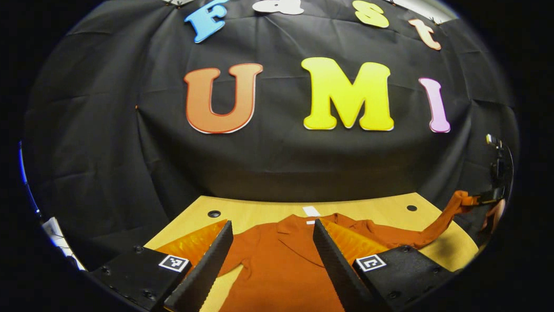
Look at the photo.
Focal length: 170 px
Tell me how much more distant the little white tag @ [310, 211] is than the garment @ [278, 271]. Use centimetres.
29.0 centimetres behind.

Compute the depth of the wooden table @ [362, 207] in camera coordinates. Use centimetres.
59.3 centimetres, roughly.

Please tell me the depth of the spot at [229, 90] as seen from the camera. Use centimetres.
Estimated at 56.4 centimetres.

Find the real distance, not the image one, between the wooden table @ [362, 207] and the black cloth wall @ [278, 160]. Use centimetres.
My estimate is 40.8 centimetres.

